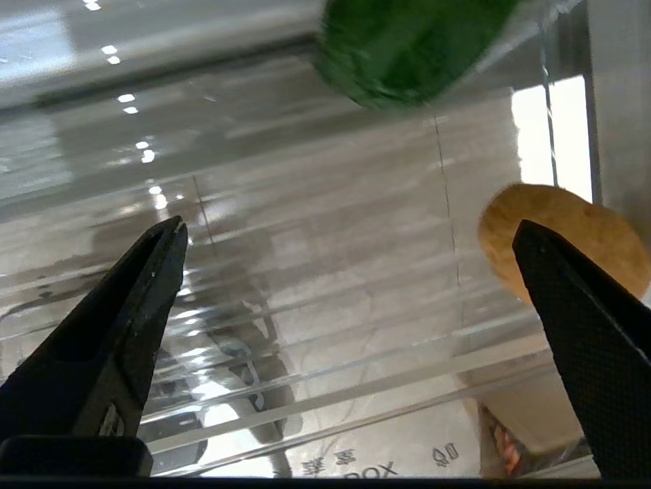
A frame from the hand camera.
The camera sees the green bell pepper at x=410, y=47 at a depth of 0.16 m.
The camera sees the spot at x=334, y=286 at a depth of 0.26 m.
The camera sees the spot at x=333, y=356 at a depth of 0.27 m.
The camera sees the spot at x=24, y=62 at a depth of 0.21 m.
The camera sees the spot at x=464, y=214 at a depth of 0.26 m.
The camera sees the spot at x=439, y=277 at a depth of 0.27 m.
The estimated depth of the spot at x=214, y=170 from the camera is 0.24 m.
